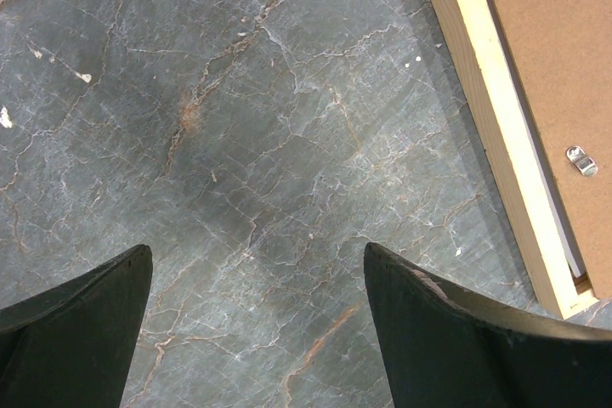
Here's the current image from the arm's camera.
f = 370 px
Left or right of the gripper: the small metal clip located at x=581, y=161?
That's right.
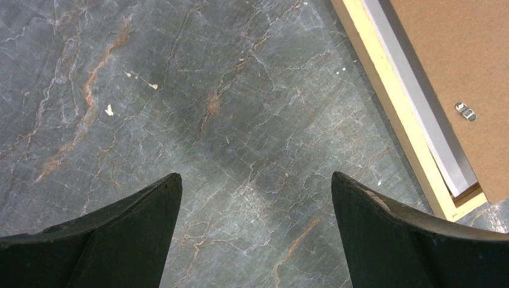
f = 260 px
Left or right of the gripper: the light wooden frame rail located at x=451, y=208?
That's right.
